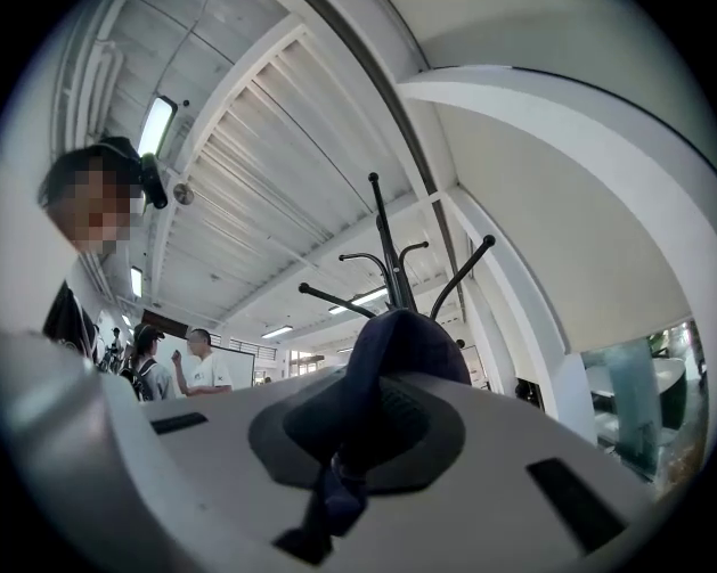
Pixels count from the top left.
1. Work out whether point (319, 142) or point (363, 291) is the more distant one.
Point (363, 291) sits farther back.
2. Which has the lower depth value, point (345, 230) or point (373, 272)?
Point (345, 230), it seems.
3. How far from point (251, 202) is point (339, 285)?
About 1.85 meters, straight-line.
4. From where the camera sits, does point (339, 285) lie nearer than point (251, 202)? Answer yes or no.
no
5. How far from point (373, 272) is point (345, 230)?
Around 1.02 meters.
6. Range to point (425, 270)?
The depth is 2.90 meters.
7. Length of the straight line joining point (363, 291) and point (319, 142)?
2.49 meters
